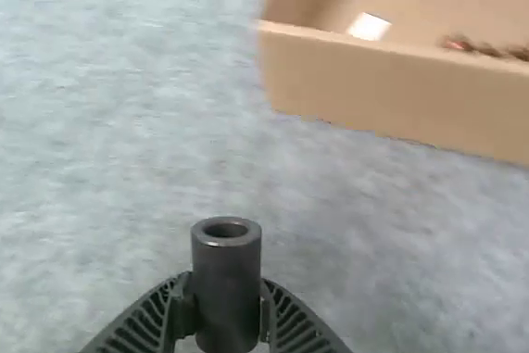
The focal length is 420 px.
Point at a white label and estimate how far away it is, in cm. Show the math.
Position in the image: (370, 28)
Opposite edges: (353, 22), (384, 33)
Size in the image = sqrt((384 - 353)**2 + (33 - 22)**2) = 33 px
Physical size ~ 2.7 cm
Distance = focal length * physical size / size in the image = 420 * 2.7 / 33 = 34.4 cm
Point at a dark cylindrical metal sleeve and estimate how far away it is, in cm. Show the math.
Position in the image: (226, 281)
Opposite edges: (190, 287), (259, 287)
Size in the image = 259 - 190 = 69 px
Physical size ~ 2.1 cm
Distance = focal length * physical size / size in the image = 420 * 2.1 / 69 = 12.8 cm
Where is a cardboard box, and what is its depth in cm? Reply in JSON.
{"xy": [399, 86], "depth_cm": 24.0}
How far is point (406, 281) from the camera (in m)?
0.23
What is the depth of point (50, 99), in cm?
34.4
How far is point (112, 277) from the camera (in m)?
0.26
